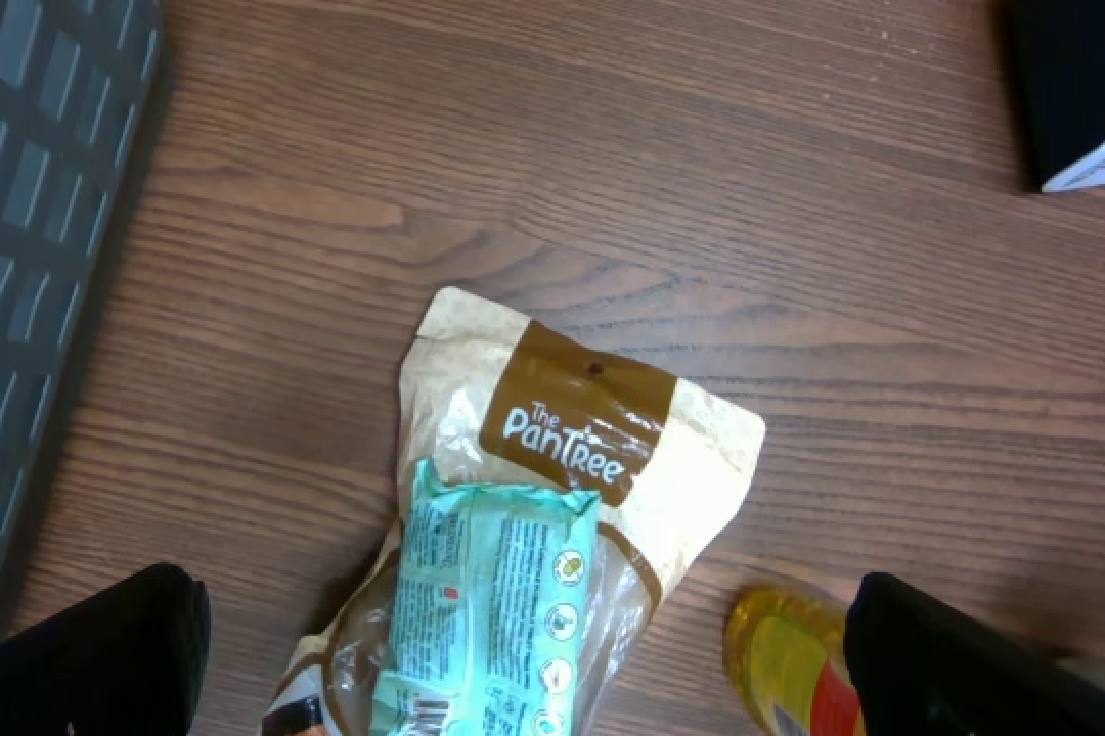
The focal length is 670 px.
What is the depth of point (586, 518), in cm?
24.6
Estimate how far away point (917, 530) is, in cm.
31.4
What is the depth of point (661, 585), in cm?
27.5
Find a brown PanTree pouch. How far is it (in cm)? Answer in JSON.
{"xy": [535, 409], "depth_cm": 27.0}
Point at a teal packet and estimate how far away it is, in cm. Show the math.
Position in the image: (488, 620)
Endpoints: (395, 596), (583, 623)
Span in the image = √((583 - 395)² + (623 - 596)²) = 190 px
Physical span ≈ 7.0 cm
Depth = focal length · physical span / span in the image = 670 · 7.0 / 190 = 24.7 cm
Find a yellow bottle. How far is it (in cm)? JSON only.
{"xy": [784, 640], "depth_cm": 26.3}
